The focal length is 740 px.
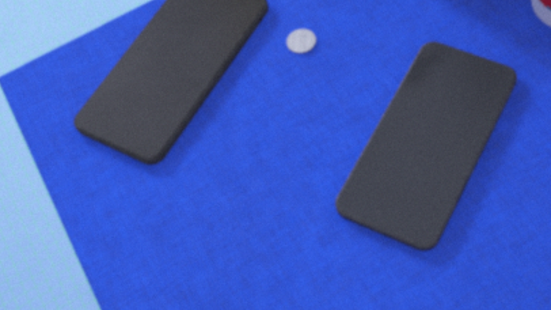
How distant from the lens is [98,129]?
1.730ft

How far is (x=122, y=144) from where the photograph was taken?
51.7 centimetres

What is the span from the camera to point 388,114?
1.605ft

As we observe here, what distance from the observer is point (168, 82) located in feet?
1.76

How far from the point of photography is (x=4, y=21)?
1.80m

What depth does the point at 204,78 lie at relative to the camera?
1.747 feet

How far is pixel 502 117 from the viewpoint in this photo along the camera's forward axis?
0.48 meters
